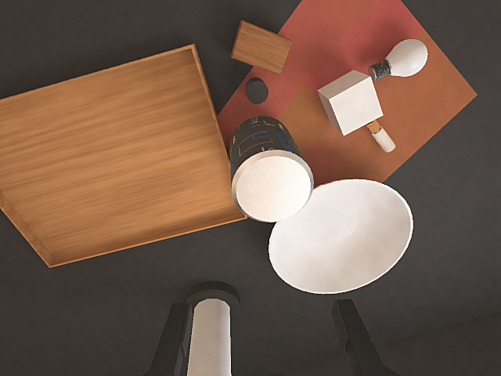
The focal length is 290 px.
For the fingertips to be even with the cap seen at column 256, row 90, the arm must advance 23 cm.
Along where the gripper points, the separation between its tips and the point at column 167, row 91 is 24 cm.
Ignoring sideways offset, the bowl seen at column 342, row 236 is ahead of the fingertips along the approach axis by 25 cm.
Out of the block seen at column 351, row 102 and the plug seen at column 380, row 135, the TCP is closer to the block.
